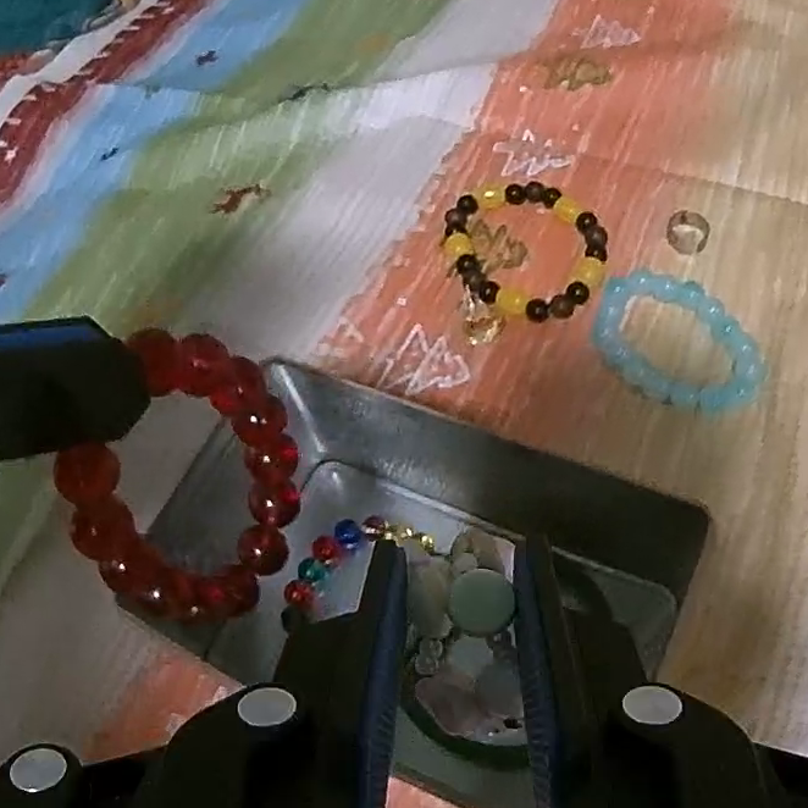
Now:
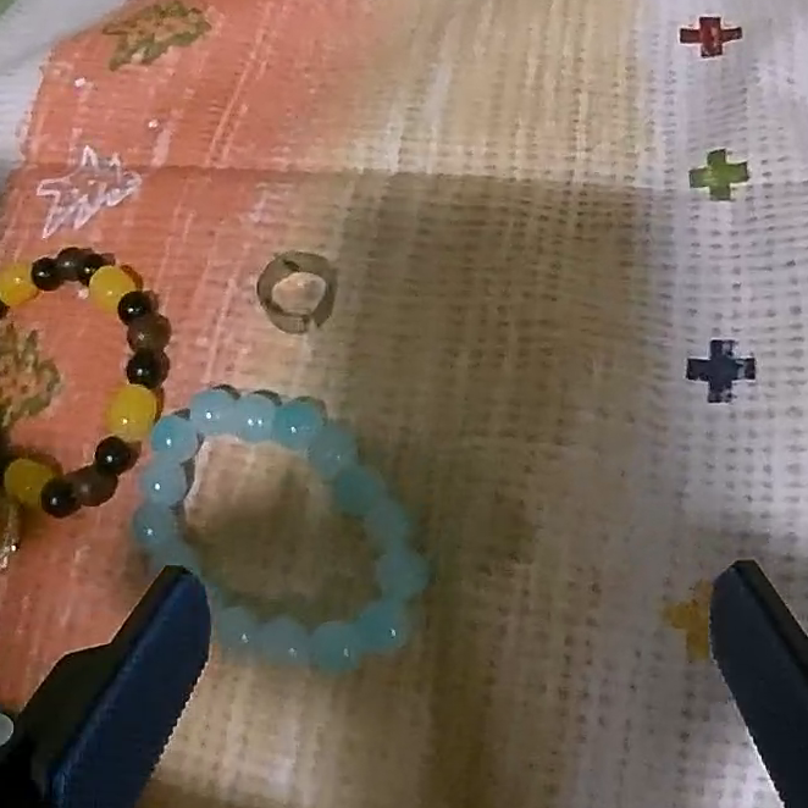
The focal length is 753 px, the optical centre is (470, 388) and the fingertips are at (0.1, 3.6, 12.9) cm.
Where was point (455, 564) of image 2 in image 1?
[776, 372]
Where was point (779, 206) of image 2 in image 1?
out of view
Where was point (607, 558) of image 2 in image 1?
out of view
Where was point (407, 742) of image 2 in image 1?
[749, 449]
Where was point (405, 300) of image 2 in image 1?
[745, 249]
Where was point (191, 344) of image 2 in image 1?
[621, 248]
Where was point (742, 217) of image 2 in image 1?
out of view
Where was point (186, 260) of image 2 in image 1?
[613, 206]
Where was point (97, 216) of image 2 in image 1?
[545, 171]
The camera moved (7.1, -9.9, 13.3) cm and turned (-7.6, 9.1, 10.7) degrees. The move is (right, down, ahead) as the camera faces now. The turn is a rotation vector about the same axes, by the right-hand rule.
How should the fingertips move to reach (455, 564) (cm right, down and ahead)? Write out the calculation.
Match in image 1: (776, 372)
Lens distortion: noticeable, but triangulation still works here
Corrected for the turn = (776, 372) rotated by (7.6, -9.1, -10.7) degrees = (631, 231)
Parallax in y = 231 − 564 = -333 px
Pixels from centre = 231 − 388 = -157 px
Depth = (focal length × move down − pixels from centre × move ahead) / parallax = (753 × (-9.9) − (-157) × 13.3) / (-333) = (-7454.7 − (-2088.1)) / (-333) = -5366.6 / (-333) = 16.1 cm
Right of the camera = (x − centre x) × depth / focal length = (455 − 470) × 16.1 / 753 = -0.3 cm
Down from the camera = (y − centre y) × depth / focal length = (564 − 388) × 16.1 / 753 = 3.8 cm
From the fingertips = (right, down, depth) − fingertips = (-0.3, 3.8, 16.1) − (0.1, 3.6, 12.9) = (-0.4, 0.2, 3.2) cm
Between the fingers? no
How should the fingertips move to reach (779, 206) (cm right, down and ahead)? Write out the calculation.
Match in image 1: out of view, so can't triangulate
Estimated depth ≈ 18.2 cm
Right of the camera ≈ 8.1 cm
Down from the camera ≈ -4.8 cm
From the fingertips = (right, down, depth) − fingertips = (8.1, -4.8, 18.2) − (0.1, 3.6, 12.9) = (8.0, -8.4, 5.3) cm
Between the fingers? no
